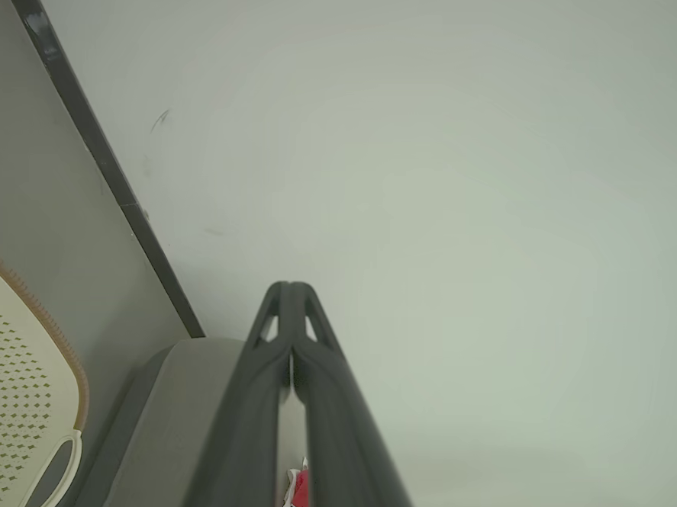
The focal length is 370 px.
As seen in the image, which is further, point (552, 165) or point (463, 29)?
point (552, 165)

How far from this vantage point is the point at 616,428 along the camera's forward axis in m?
1.13

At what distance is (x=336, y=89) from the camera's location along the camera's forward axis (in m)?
0.71

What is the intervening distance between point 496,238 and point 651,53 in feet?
1.32

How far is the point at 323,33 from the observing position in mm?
662

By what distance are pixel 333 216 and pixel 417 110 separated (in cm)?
26.6

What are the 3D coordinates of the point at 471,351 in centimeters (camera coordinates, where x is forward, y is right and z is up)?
(103.7, 35.6, -26.6)

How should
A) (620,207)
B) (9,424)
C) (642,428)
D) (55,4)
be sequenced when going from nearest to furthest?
(9,424), (55,4), (620,207), (642,428)

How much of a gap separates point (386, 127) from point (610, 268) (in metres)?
0.57

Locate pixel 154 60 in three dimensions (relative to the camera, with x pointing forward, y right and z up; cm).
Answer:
(65.3, -33.6, 35.6)

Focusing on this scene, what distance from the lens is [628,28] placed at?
0.66 metres

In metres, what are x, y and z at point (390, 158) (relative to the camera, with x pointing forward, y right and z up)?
(0.776, 0.103, 0.191)

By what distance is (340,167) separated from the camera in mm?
778

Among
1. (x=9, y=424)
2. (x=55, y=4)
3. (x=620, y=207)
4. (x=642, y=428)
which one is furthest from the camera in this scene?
(x=642, y=428)

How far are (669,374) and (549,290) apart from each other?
428 mm

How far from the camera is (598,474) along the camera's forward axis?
121.3 centimetres

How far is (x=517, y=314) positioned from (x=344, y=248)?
478 millimetres

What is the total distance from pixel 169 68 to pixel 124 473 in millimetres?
720

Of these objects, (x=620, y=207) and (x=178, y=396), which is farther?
(x=620, y=207)

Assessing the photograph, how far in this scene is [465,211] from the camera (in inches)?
32.90

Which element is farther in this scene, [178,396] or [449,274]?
[449,274]

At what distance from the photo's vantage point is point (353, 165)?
0.78m

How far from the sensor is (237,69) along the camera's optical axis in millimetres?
675
